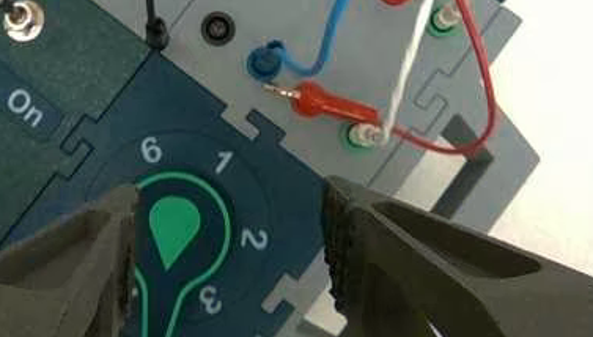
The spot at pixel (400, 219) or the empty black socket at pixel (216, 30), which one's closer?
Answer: The spot at pixel (400, 219).
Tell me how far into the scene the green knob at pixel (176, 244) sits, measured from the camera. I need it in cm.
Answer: About 24 centimeters.
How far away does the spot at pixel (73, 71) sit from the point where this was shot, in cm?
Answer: About 26 centimeters.
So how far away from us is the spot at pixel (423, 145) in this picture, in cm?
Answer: About 24 centimeters.
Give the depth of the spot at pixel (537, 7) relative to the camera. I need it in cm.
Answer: About 37 centimeters.
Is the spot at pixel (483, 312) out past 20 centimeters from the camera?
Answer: No.
